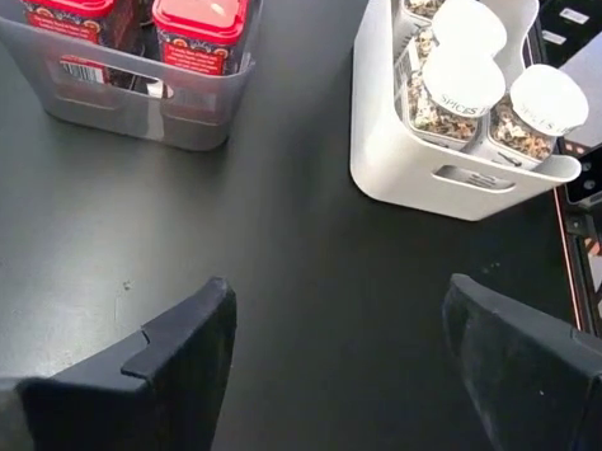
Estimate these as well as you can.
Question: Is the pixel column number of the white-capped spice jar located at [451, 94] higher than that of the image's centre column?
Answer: yes

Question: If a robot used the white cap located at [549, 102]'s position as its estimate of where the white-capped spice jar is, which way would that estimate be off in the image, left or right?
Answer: right

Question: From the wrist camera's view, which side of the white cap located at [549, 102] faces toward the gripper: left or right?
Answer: left

